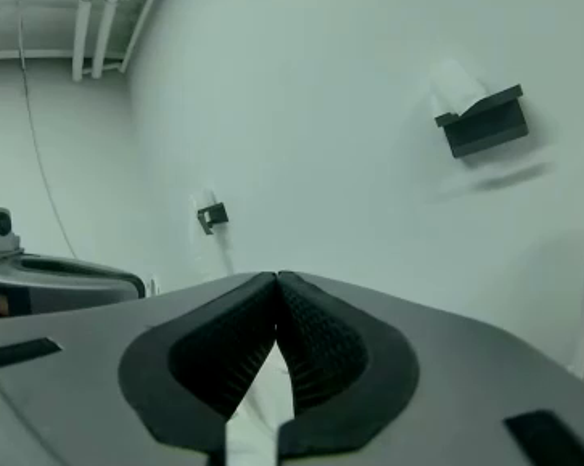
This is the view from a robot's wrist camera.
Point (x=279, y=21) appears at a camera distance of 0.60 m.
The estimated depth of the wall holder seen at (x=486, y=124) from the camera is 0.40 m.
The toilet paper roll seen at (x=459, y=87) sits 0.34 m from the camera.
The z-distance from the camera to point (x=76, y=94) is 1.43 m.
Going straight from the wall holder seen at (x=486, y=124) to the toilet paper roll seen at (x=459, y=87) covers 0.12 m.
